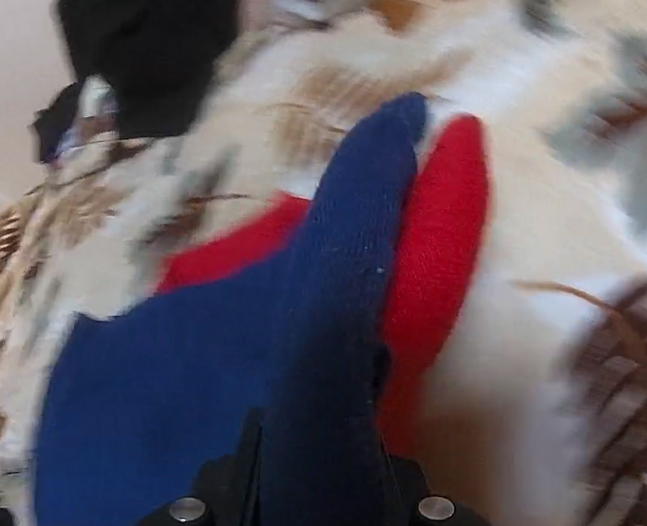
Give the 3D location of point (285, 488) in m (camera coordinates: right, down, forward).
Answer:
(-0.007, 0.041, 0.079)

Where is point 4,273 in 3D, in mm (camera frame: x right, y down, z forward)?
(-557, 9, 679)

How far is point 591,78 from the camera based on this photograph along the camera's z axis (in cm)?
22.1

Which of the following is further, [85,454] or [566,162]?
[85,454]

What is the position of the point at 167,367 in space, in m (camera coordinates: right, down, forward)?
(-0.095, 0.063, 0.267)

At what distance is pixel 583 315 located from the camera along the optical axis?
0.168 metres

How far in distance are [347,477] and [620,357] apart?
0.130 metres

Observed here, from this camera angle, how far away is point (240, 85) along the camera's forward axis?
481 millimetres

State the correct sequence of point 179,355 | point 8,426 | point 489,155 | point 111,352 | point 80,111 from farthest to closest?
point 80,111
point 8,426
point 111,352
point 179,355
point 489,155

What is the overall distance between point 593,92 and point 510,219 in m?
0.096

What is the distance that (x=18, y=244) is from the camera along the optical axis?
2.310 feet

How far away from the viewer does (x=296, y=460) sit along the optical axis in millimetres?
82

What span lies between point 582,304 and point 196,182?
0.356 meters

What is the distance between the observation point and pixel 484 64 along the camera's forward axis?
0.904 ft

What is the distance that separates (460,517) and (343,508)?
22 mm

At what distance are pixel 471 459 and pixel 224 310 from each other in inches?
6.44

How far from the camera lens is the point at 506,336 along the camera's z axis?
0.608 ft

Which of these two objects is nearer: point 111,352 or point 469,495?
point 469,495

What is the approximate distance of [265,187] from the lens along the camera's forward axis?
1.163 ft

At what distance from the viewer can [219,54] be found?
53.6 centimetres

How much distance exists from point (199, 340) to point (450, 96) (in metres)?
0.219

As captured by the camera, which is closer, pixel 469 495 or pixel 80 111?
pixel 469 495

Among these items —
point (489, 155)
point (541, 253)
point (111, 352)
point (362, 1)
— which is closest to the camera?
point (541, 253)
